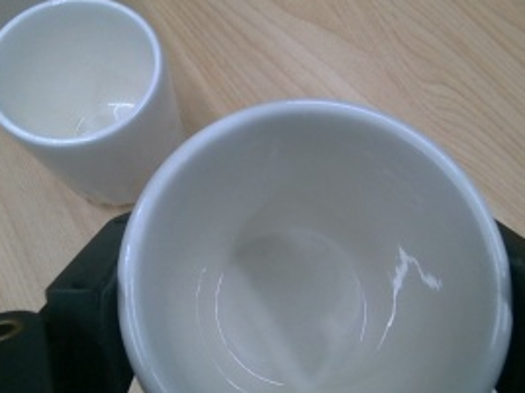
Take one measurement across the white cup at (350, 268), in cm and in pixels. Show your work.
Real size ≈ 6.5 cm
Edges: (120, 268), (506, 268)
Apparent size = 506 - 120 = 386 px
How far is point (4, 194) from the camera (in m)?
0.20
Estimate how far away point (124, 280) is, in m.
0.07
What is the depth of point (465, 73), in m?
0.23
